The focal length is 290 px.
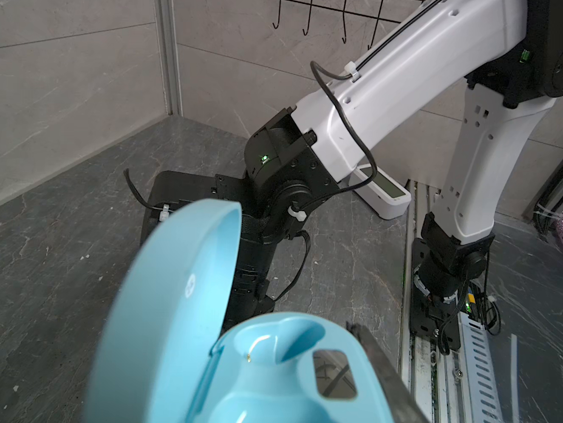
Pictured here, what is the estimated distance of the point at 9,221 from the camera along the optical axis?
0.502 metres

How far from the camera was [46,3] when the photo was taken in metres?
0.500

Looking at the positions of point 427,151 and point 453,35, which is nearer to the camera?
point 453,35

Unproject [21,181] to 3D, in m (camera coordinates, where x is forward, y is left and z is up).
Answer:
(0.570, 0.506, 0.057)

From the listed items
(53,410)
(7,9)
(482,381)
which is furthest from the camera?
(7,9)

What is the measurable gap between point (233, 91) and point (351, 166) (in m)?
0.661

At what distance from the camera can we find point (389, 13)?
1.793ft

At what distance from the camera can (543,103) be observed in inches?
9.98

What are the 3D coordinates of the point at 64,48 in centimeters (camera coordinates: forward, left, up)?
(55.5, 43.2, 30.5)

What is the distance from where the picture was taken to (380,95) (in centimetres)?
21.1

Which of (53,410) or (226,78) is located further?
(226,78)

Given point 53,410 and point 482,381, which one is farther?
point 482,381

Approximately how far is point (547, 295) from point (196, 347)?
2.235 ft

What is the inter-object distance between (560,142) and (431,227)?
1.398ft

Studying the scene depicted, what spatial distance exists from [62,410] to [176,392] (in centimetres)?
38.8

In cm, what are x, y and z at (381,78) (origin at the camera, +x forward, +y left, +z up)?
(20.6, -7.7, 9.6)

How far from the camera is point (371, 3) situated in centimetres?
54.8

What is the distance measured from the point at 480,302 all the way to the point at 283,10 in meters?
0.684

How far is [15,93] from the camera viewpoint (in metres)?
0.512

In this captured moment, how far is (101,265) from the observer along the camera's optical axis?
0.465 metres

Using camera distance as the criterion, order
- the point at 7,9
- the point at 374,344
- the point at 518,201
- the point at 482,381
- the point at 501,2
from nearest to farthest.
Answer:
the point at 374,344
the point at 501,2
the point at 482,381
the point at 7,9
the point at 518,201

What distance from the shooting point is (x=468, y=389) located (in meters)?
0.392

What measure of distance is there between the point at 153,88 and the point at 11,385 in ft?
2.231
